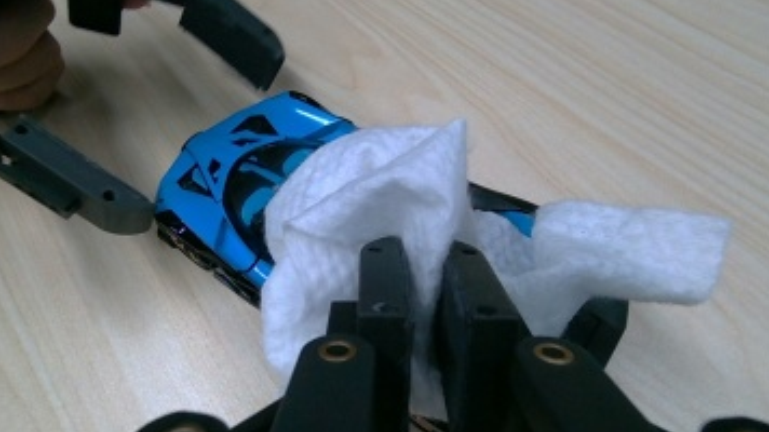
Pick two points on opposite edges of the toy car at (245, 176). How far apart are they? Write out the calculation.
Real span ~ 6.8 cm
Opposite edges: (197, 263), (292, 93)
Apparent span = sqrt((292 - 197)**2 + (263 - 93)**2) = 195 px
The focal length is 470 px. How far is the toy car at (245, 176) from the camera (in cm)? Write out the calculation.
Depth = focal length * real span / apparent span = 470 * 6.8 / 195 = 16.4 cm
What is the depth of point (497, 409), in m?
0.073
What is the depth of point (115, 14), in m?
0.172
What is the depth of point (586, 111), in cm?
18.2
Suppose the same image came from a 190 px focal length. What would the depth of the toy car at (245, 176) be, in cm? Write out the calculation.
Depth = focal length * real span / apparent span = 190 * 6.8 / 195 = 6.6 cm
